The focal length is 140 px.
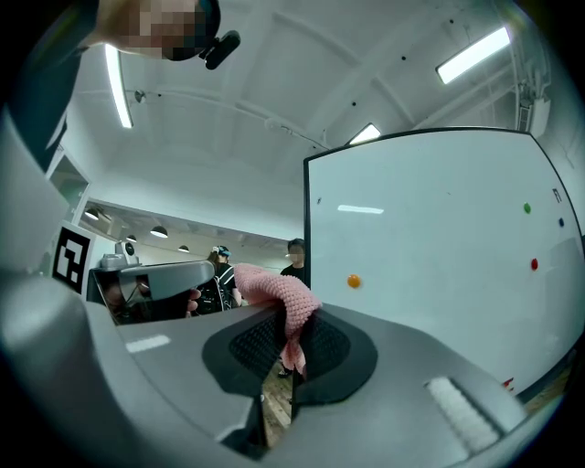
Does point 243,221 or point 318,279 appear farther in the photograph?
point 243,221

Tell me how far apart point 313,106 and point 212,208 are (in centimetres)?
256.6

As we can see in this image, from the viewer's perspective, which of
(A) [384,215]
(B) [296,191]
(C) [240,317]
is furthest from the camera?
(B) [296,191]

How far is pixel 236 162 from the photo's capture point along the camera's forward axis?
2.864 m

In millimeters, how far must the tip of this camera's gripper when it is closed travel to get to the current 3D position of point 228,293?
1001

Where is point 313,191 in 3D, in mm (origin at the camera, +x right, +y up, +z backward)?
(67, 137, -459)

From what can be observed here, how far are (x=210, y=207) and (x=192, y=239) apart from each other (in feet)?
15.288

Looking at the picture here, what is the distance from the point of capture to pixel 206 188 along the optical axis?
8.273 ft

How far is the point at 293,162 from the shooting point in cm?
277.2

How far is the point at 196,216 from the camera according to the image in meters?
2.243

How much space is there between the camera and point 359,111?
1.685m

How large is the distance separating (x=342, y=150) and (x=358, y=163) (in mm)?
96

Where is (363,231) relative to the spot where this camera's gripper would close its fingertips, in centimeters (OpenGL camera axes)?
(19.0, 5.3, -23.3)

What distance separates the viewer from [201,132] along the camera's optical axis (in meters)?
2.073

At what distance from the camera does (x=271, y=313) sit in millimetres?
74

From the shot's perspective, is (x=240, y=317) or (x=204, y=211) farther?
(x=204, y=211)

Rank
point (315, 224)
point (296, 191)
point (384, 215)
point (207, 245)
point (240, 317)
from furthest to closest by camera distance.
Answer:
point (207, 245)
point (296, 191)
point (315, 224)
point (384, 215)
point (240, 317)

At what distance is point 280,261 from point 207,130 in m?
5.932

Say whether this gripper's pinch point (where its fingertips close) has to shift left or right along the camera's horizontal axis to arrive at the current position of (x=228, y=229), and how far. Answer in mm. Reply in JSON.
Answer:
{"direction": "left", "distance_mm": 1258}

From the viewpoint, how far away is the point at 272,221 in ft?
9.935

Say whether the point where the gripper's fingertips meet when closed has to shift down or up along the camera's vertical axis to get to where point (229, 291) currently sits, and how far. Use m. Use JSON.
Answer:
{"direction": "down", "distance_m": 0.384}

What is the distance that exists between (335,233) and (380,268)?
0.488ft

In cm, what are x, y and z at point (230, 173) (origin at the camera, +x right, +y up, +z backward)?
(-140.8, 131.9, -283.5)

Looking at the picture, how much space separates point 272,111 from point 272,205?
1.898m

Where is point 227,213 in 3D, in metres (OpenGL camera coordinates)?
(-1.311, 0.362, -2.582)

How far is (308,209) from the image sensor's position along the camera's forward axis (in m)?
0.443

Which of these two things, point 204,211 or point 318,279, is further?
point 204,211
